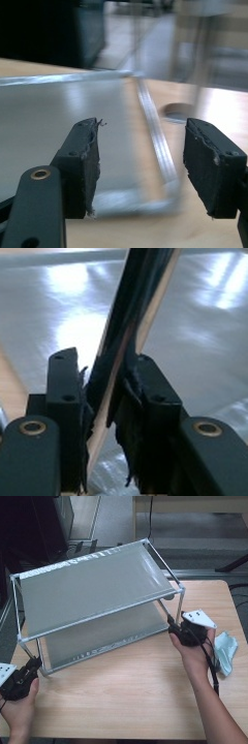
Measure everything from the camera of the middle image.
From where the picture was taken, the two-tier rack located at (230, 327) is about 0.346m away.
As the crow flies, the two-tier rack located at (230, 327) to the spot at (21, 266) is 0.218m.
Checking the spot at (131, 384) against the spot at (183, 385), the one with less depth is the spot at (131, 384).
